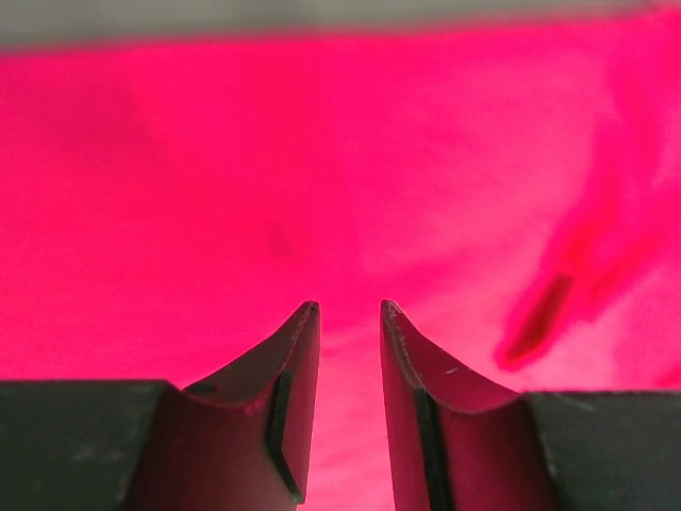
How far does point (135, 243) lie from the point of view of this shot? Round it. 14 centimeters
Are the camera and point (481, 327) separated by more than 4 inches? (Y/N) Y
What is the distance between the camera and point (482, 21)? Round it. 15 centimeters
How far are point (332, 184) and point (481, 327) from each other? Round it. 13 centimeters
